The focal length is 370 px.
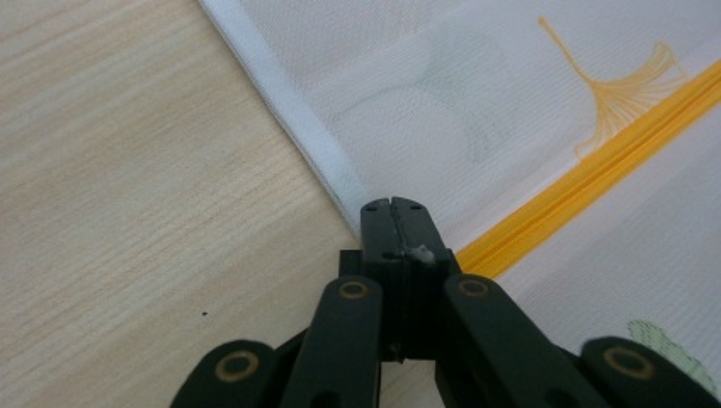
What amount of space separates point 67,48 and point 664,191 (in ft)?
0.66

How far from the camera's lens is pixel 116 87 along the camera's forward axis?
0.11 m

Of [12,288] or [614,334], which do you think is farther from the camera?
[614,334]

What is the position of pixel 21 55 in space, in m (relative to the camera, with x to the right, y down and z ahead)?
(-0.099, -0.044, 0.108)

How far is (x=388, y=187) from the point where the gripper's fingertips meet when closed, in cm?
1.3

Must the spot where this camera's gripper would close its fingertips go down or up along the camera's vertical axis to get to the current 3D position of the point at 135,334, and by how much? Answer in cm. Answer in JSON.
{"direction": "down", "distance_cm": 2.8}

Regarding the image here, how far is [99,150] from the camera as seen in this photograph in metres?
0.11

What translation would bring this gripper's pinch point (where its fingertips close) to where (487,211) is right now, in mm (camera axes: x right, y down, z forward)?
(31, -5, 5)

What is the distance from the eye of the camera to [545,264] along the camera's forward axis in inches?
4.67

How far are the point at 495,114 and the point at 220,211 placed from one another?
0.09m

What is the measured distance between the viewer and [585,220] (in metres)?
0.12

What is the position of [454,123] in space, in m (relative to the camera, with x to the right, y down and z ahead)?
(0.031, -0.027, 0.122)

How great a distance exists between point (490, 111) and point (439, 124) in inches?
0.76

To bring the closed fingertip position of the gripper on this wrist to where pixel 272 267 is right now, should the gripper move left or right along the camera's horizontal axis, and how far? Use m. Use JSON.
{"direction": "left", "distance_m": 0.035}

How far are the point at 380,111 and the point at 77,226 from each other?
0.308 ft

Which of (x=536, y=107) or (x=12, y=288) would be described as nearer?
(x=12, y=288)

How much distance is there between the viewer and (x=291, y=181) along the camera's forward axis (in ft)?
0.37

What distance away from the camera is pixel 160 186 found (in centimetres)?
10.7

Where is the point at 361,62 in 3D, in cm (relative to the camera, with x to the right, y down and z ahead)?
(0.0, -4.7, 12.2)

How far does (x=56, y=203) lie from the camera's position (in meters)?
0.10

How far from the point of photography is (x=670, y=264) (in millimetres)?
125

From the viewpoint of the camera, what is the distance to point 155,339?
9.9 cm

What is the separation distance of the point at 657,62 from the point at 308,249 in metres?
0.15

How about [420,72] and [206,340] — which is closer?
[206,340]

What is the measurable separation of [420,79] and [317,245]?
65mm
